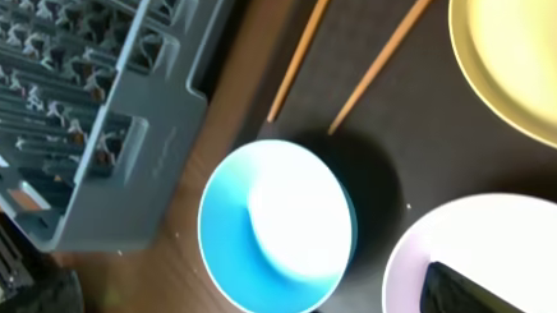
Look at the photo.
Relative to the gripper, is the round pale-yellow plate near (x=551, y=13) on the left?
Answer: no
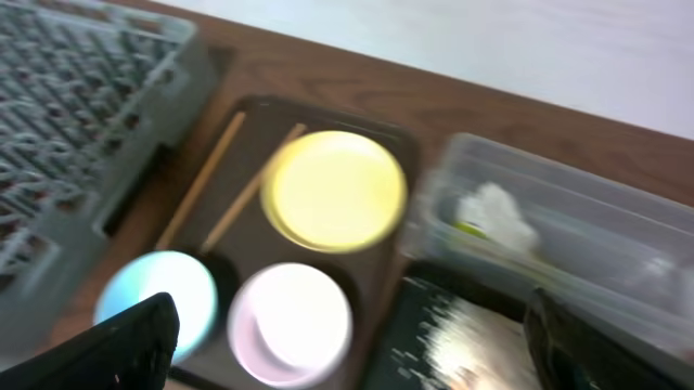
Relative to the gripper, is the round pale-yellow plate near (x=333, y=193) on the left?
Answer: yes
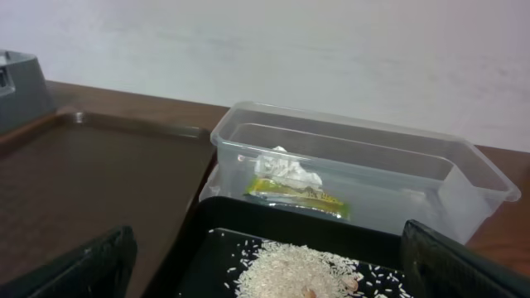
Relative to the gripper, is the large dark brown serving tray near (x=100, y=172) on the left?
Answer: yes
